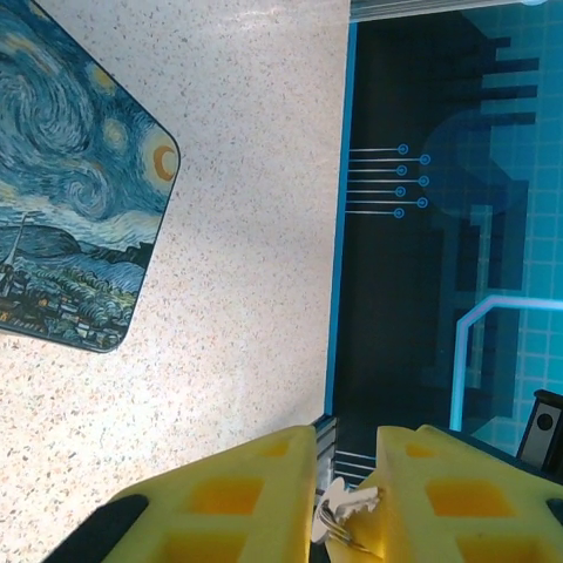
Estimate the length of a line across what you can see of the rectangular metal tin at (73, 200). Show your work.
Real span ≈ 13.9 cm
Edge pixels: (73, 39), (73, 346)
Span in pixels = 346 - 39 = 307 px
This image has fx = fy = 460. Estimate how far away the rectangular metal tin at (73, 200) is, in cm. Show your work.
Distance = focal length · real span / span in pixels = 460 · 13.9 / 307 = 20.8 cm
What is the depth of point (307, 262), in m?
0.66
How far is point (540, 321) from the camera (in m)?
0.71
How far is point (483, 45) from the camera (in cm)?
74.7
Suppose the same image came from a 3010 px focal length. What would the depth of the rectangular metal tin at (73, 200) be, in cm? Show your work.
Distance = focal length · real span / span in pixels = 3010 · 13.9 / 307 = 136.3 cm
